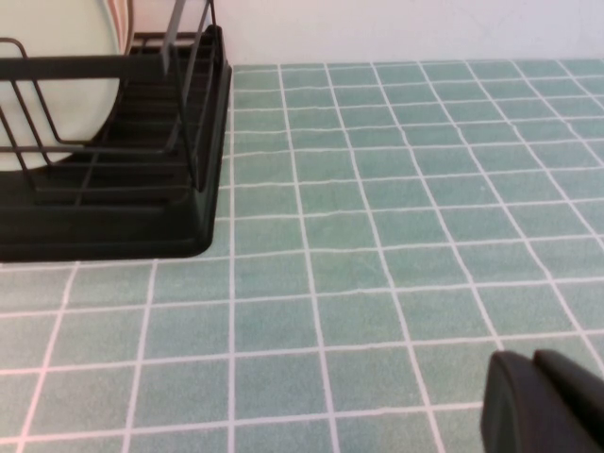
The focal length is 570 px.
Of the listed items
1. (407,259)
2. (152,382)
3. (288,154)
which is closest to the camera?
(152,382)

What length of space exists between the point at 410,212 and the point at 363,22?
10.36 inches

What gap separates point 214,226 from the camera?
16.12 inches

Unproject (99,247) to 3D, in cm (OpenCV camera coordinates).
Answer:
(-12.8, 0.9, 37.7)

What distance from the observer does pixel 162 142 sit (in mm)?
444

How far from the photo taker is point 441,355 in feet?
1.07

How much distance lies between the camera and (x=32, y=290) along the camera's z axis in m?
0.36

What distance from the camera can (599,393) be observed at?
9.3cm

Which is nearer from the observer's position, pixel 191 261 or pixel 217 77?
pixel 191 261

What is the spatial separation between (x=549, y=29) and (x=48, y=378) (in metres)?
0.58

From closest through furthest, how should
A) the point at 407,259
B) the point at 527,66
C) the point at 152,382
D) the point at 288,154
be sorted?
the point at 152,382 < the point at 407,259 < the point at 288,154 < the point at 527,66

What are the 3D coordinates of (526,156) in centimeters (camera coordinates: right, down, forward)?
(19.5, -6.5, 48.5)

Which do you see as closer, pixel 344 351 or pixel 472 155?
pixel 344 351

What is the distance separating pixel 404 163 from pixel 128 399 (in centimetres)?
28.7

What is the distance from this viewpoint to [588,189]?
1.476ft

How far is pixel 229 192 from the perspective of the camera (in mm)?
441

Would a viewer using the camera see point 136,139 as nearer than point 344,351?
No

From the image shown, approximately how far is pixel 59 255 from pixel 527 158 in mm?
373

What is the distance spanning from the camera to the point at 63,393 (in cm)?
30.6

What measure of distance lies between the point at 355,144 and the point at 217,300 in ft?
0.69

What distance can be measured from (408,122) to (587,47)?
0.26 metres

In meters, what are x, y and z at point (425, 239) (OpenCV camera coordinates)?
(0.092, 0.004, 0.403)

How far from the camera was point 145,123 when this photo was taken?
464 millimetres
